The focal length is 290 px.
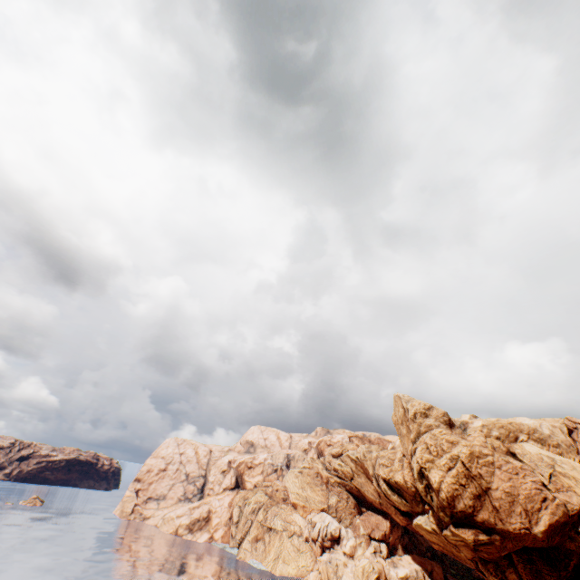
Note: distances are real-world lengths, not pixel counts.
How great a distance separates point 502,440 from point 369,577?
42824 mm

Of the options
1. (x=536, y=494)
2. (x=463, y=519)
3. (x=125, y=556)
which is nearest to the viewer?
(x=536, y=494)

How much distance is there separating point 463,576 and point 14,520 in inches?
4794

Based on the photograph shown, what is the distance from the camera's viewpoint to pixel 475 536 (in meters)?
49.3

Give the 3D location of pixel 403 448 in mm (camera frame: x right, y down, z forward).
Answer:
(28188, 39194, 71875)

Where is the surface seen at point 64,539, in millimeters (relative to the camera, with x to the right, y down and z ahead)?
(-55524, 61557, 71500)

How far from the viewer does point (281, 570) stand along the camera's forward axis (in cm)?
7594

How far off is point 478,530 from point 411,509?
2601cm

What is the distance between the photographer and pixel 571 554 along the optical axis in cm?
4903

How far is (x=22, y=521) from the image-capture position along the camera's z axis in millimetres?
78562

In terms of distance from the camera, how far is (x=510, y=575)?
51312 mm

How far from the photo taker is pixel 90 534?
7869cm

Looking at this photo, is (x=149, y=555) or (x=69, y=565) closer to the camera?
(x=69, y=565)

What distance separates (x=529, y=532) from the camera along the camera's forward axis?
46156 mm

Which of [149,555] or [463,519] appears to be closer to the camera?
[463,519]

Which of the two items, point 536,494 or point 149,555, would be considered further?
point 149,555

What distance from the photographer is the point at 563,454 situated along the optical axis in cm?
5984

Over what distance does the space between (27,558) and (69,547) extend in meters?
10.9

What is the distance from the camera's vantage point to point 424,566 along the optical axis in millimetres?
73562

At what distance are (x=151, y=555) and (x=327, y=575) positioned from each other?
144ft

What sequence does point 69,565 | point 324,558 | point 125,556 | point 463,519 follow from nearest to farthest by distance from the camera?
point 463,519
point 69,565
point 125,556
point 324,558

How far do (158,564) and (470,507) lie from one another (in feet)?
228

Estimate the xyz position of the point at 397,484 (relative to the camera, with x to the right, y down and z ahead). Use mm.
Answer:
(26755, 48430, 72250)
